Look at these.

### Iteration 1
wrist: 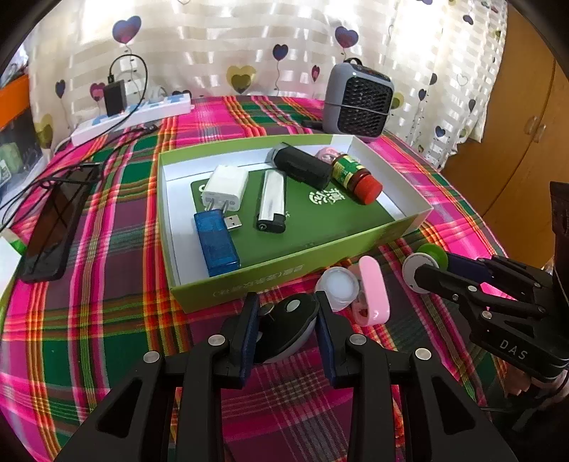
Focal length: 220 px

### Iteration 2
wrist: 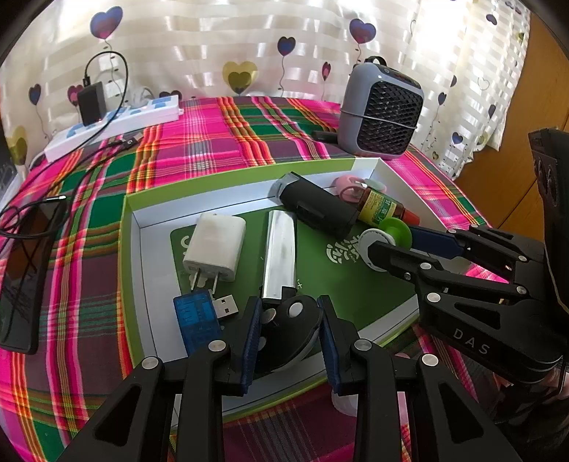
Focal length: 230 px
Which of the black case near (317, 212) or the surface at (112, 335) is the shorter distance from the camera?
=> The surface at (112, 335)
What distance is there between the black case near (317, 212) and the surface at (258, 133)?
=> 7.0 inches
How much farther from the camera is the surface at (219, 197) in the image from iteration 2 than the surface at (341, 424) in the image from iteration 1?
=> 2.8 inches
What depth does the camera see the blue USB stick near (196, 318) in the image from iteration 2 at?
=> 4.1 inches
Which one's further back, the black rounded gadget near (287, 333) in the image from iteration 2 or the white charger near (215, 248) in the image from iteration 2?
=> The white charger
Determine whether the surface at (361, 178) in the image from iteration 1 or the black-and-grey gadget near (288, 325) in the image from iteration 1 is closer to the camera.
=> The black-and-grey gadget near (288, 325) in the image from iteration 1
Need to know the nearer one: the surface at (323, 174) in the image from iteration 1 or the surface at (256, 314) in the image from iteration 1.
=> The surface at (256, 314) in the image from iteration 1
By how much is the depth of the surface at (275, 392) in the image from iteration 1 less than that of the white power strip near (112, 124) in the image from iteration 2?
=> 5.3 inches
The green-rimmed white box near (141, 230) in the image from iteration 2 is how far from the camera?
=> 5.9 inches
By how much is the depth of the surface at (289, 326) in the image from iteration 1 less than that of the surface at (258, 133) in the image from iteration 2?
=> 7.4 inches
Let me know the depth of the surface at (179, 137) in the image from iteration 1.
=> 10.2 inches
